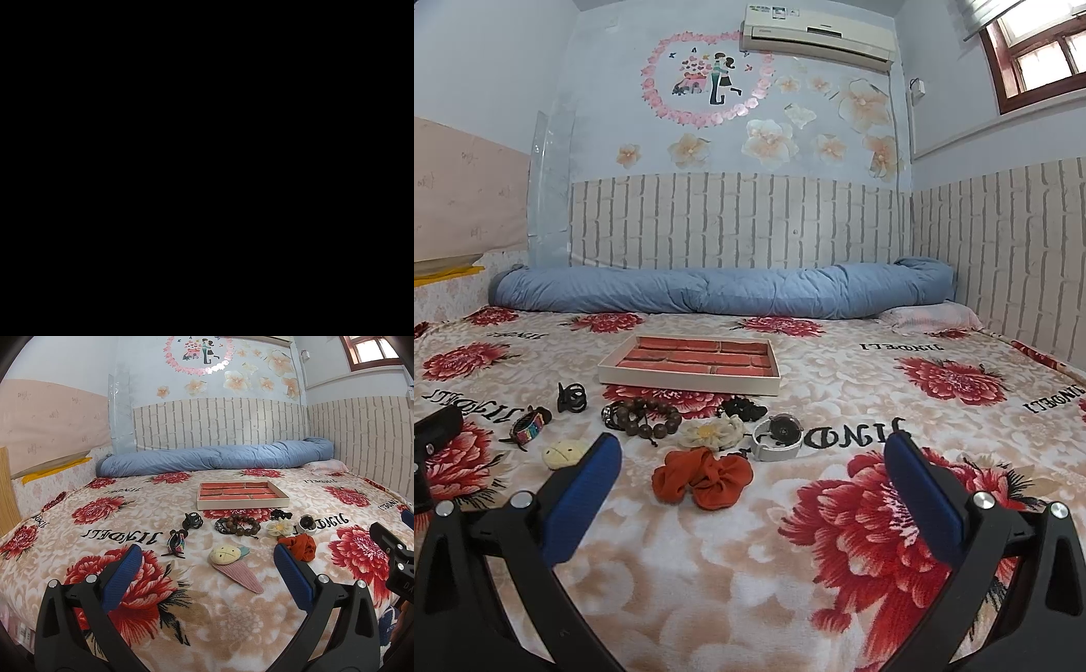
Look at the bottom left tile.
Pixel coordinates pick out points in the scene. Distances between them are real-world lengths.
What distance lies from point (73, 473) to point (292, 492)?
132.0 centimetres

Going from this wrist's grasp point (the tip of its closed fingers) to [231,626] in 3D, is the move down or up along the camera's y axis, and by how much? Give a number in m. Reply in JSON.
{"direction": "down", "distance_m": 0.133}

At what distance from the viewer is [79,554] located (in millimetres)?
296

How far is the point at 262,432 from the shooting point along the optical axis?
1.413 meters

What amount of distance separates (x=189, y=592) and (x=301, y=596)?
0.209 m

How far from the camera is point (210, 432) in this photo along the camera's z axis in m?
1.414

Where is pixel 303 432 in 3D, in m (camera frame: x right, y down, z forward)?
(1.048, -0.737, 1.397)

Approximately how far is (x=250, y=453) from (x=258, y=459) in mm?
83

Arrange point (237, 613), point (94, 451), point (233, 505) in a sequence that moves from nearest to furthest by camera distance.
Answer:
point (237, 613)
point (233, 505)
point (94, 451)

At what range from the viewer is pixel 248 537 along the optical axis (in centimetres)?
37.5

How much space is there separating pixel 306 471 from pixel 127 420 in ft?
5.511

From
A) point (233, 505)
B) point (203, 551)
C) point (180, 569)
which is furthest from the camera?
point (233, 505)

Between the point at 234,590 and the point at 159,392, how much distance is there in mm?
1643

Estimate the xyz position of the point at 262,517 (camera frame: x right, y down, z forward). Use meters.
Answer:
(0.173, 0.052, 0.473)

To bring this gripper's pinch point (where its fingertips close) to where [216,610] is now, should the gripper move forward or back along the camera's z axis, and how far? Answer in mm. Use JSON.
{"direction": "forward", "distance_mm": 61}

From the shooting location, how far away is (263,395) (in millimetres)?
1265

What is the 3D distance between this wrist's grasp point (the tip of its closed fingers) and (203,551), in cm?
22.3

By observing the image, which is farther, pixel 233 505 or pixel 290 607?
pixel 233 505

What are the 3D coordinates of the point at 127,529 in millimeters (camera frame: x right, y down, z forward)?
(-230, 86, 420)

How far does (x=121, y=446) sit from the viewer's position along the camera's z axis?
140.3 centimetres

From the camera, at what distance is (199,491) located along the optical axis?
2.160ft

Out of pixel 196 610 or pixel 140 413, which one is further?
pixel 140 413

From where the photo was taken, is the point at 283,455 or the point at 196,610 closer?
the point at 196,610

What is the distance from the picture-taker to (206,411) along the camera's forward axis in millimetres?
1333

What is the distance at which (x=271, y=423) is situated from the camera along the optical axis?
137.4 cm

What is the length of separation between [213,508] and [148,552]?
26.3 cm

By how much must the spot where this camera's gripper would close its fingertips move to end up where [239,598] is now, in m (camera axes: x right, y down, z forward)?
(0.051, 0.115, 0.078)
